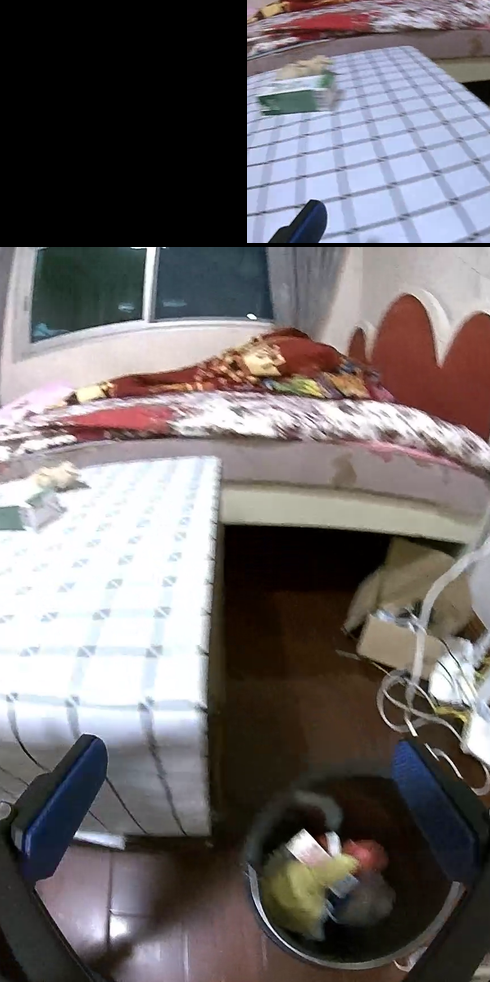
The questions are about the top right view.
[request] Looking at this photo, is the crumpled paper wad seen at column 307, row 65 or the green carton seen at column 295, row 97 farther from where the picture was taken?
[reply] The crumpled paper wad.
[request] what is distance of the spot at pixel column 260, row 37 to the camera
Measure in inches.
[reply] Around 23.1 inches.
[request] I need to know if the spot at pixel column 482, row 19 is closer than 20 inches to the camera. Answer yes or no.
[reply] No.
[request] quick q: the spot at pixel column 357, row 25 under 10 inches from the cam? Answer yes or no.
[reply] No.
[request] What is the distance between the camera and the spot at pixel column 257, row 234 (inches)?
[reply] Around 7.1 inches.
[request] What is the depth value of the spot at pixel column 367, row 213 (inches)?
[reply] Around 7.4 inches.
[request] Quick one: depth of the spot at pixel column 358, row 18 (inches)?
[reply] Around 25.0 inches.
